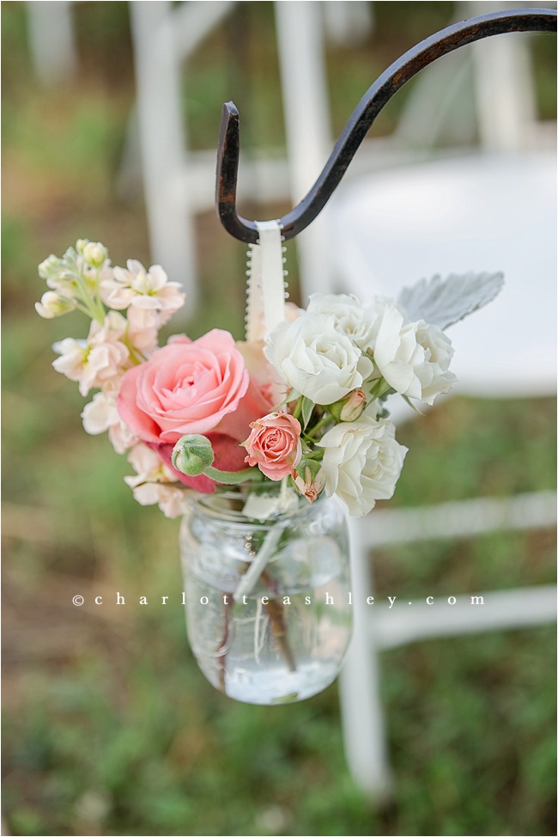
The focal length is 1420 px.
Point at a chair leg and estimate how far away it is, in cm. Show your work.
Position in the image: (363, 692)
Opposite edges: (350, 524), (376, 800)
Apparent size = sqrt((376 - 350)**2 + (800 - 524)**2) = 277 px
Actual size ~ 28.0 cm
Distance from the camera = focal length * actual size / apparent size = 1420 * 28.0 / 277 = 143.5 cm
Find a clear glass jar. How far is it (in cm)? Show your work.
Position in the image: (266, 595)
Opposite edges: (252, 489), (283, 702)
Apparent size = sqrt((283 - 252)**2 + (702 - 489)**2) = 215 px
Actual size ~ 11.5 cm
Distance from the camera = focal length * actual size / apparent size = 1420 * 11.5 / 215 = 76.0 cm
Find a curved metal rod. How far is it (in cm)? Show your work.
Position in the image: (358, 117)
Opposite edges: (219, 215), (543, 9)
Apparent size = sqrt((543 - 219)**2 + (215 - 9)**2) = 384 px
Actual size ~ 18.3 cm
Distance from the camera = focal length * actual size / apparent size = 1420 * 18.3 / 384 = 67.7 cm
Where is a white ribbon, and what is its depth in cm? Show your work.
Position in the image: (265, 282)
Opposite edges: (261, 339), (269, 221)
Apparent size = sqrt((269 - 261)**2 + (339 - 221)**2) = 118 px
Actual size ~ 5.9 cm
Distance from the camera = focal length * actual size / apparent size = 1420 * 5.9 / 118 = 71.0 cm
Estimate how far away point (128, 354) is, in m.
0.72
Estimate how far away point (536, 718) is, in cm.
152.9
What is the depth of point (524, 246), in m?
1.42
